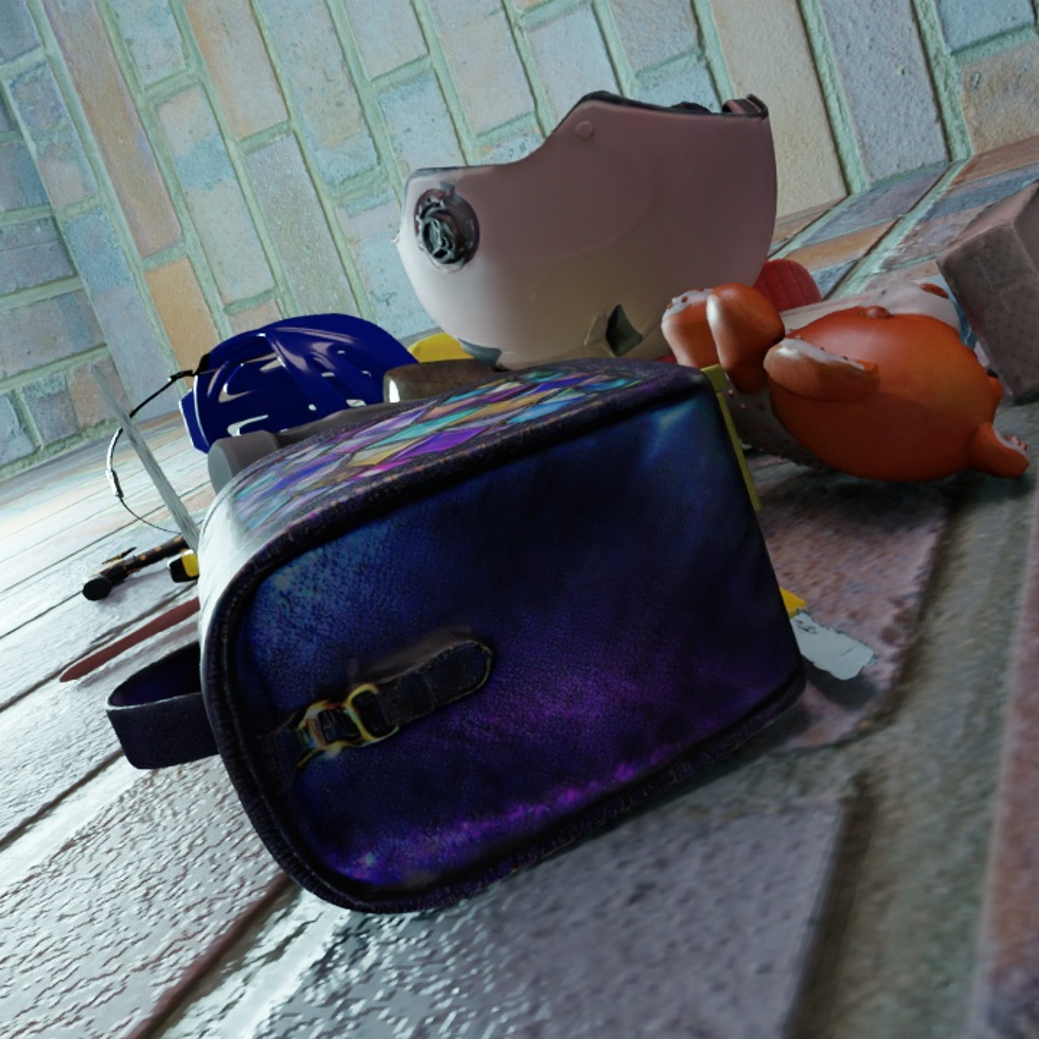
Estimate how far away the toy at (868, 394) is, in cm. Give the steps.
Endpoints: (663, 316), (1027, 468)
True span: about 18.7 cm
Span in the image = sqrt((1027 - 663)^2 + (468 - 316)^2) = 394 px
Focal length: about 1320 px
Depth = focal length * true span / span in the image = 1320 * 18.7 / 394 = 62.6 cm
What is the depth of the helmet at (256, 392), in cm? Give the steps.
Endpoints: (134, 418), (396, 339)
True span: about 21.1 cm
Span in the image = sqrt((396 - 134)^2 + (418 - 339)^2) = 274 px
Depth = focal length * true span / span in the image = 1320 * 21.1 / 274 = 101.6 cm
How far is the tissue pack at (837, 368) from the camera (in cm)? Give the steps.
Endpoints: (674, 359), (980, 350)
True span: about 18.4 cm
Span in the image = sqrt((980 - 674)^2 + (359 - 350)^2) = 306 px
Depth = focal length * true span / span in the image = 1320 * 18.4 / 306 = 79.4 cm
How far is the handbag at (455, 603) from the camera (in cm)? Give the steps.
Endpoints: (129, 761), (756, 510)
True span: about 24.2 cm
Span in the image = sqrt((756 - 129)^2 + (761 - 510)^2) = 675 px
Depth = focal length * true span / span in the image = 1320 * 24.2 / 675 = 47.3 cm
